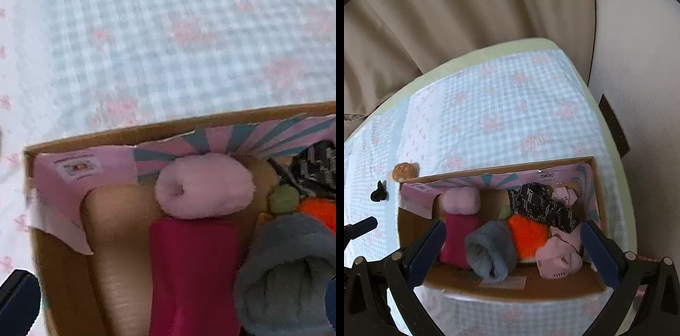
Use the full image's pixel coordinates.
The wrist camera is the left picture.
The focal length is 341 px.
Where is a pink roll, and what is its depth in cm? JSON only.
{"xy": [202, 188], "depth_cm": 22.9}
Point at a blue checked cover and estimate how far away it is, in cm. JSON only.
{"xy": [128, 22], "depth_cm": 32.8}
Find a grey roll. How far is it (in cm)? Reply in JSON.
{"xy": [285, 282], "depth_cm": 20.7}
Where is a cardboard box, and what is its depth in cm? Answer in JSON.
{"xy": [68, 325], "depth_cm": 18.2}
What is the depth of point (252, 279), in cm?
21.9
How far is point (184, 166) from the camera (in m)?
0.23
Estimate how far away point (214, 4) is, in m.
0.35
